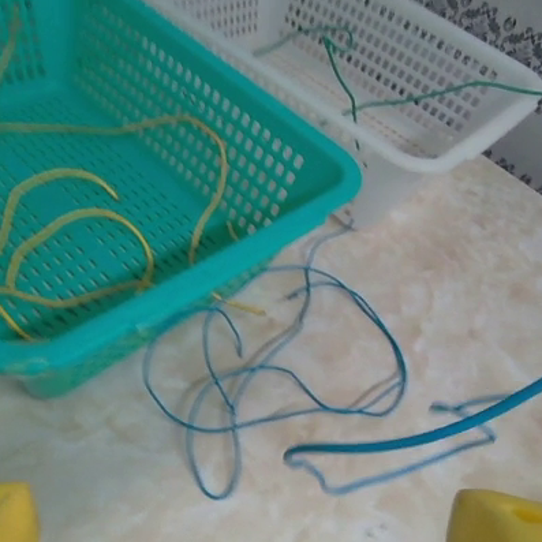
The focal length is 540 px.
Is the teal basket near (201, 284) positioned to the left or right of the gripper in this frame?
Left
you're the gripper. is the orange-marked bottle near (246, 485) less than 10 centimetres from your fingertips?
No orange-marked bottle visible
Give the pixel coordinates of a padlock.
No padlock visible
